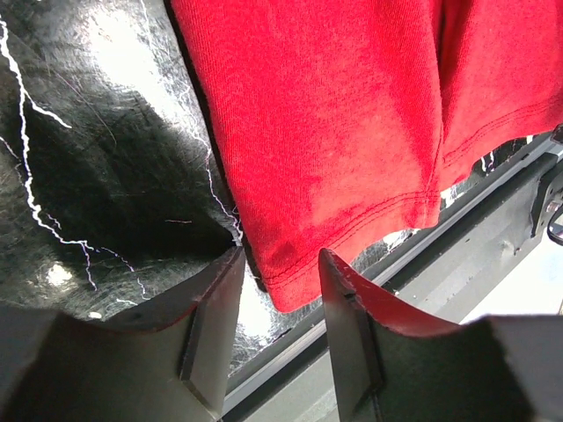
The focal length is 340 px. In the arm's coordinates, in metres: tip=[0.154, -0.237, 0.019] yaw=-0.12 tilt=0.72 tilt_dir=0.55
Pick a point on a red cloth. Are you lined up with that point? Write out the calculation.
Red cloth: pixel (354, 107)
Where the gripper would land if it went straight down: (274, 255)
Gap right in the image ≈ 0.040 m
Gap up in the image ≈ 0.060 m
Image right, in the arm's axes = (cos(yaw), sin(yaw)) = (cos(-0.12), sin(-0.12)) = (0.993, -0.120)
Image up, in the arm's axes = (-sin(yaw), cos(yaw)) = (0.120, 0.993)
Move = gap right × image right + gap up × image up = 0.040 × (0.993, -0.120) + 0.060 × (0.120, 0.993) = (0.047, 0.055) m
Target = tip + move = (0.154, -0.237) + (0.047, 0.055) = (0.201, -0.182) m
Distance to move = √(0.047² + 0.055²) = 0.072 m
Lined up (within 0.02 m)? 0.072 ≥ 0.02, so no
